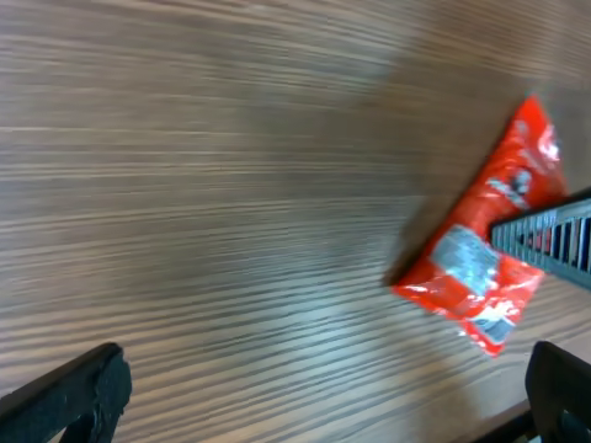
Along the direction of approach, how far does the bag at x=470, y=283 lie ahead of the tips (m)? 0.146 metres forward.
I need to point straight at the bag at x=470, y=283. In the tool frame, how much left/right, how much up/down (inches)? Move the gripper 3.7 inches right and 3.1 inches down.
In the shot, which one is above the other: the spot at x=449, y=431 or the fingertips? The fingertips appear above the spot at x=449, y=431 in the shot.
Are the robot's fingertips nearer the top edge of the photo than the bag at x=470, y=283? No.
